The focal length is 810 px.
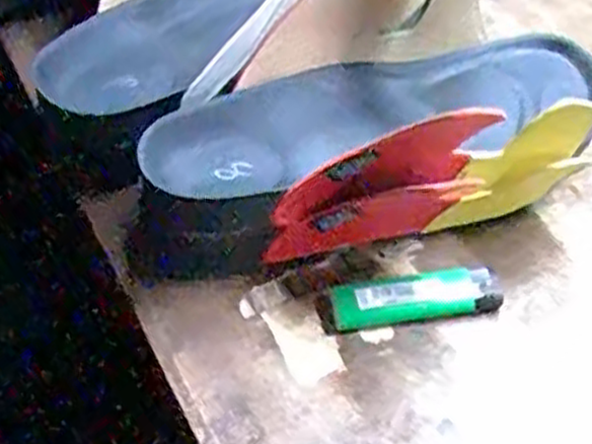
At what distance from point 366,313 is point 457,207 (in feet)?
0.242

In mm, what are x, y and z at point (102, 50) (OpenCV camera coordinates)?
(-105, -94, 443)

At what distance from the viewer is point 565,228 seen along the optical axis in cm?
42.1

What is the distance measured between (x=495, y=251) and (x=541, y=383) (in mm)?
76

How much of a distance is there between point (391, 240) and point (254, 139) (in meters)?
0.085

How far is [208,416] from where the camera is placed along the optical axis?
352 millimetres

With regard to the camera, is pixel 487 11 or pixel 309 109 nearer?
pixel 309 109

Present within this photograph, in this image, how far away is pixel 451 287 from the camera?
1.254 feet

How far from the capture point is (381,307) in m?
0.378

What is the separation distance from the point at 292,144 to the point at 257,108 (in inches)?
1.00

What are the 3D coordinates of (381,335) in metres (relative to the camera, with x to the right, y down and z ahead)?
(0.040, 0.053, 0.378)

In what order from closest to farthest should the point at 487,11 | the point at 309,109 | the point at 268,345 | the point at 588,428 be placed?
the point at 588,428 → the point at 268,345 → the point at 309,109 → the point at 487,11

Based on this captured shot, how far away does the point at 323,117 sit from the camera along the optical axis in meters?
0.418

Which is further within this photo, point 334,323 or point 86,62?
point 86,62

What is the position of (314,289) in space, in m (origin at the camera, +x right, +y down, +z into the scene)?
(0.009, 0.033, 0.395)

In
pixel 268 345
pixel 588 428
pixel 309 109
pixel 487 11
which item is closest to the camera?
pixel 588 428

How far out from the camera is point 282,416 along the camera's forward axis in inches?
13.77

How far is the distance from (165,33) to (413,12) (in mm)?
143

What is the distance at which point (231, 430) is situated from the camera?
0.347 meters

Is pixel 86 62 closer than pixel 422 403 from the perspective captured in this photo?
No

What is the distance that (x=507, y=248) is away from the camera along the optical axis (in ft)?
1.349

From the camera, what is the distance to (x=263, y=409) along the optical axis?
13.91 inches

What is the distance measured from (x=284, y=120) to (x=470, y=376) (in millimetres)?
156
